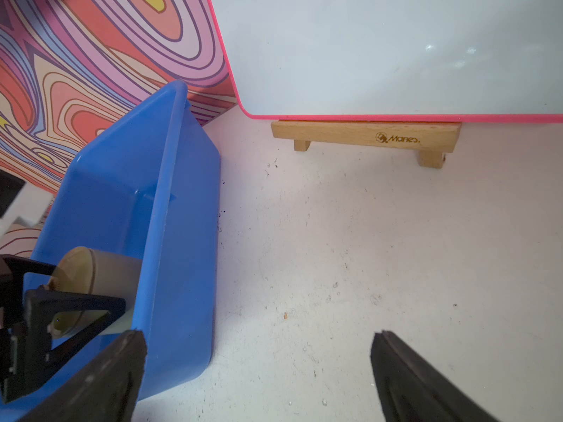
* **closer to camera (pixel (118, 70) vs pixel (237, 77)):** pixel (237, 77)
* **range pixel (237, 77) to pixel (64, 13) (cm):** 33
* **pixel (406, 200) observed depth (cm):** 26
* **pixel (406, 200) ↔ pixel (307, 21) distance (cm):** 19
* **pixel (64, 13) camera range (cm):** 36
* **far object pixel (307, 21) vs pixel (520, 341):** pixel (307, 21)
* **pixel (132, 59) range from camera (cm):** 42
